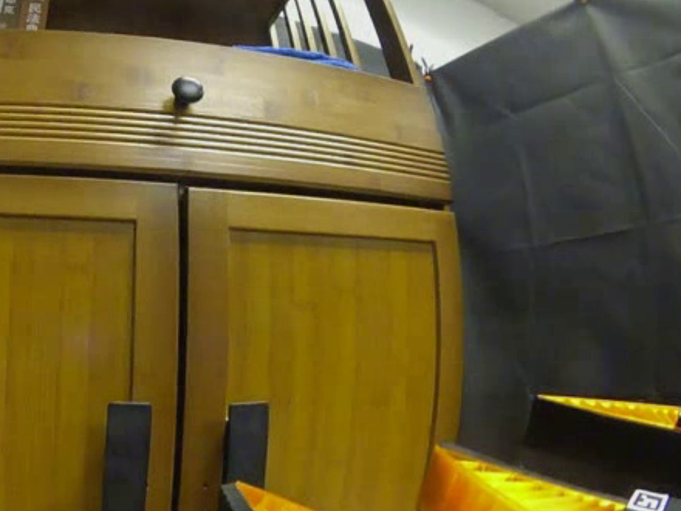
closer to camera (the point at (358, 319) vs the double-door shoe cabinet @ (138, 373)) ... double-door shoe cabinet @ (138, 373)
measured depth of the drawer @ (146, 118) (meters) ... 0.363
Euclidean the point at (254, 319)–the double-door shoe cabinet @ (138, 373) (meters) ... 0.103
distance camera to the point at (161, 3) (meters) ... 0.785
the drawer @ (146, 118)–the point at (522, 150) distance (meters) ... 1.043
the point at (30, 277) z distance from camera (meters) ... 0.296
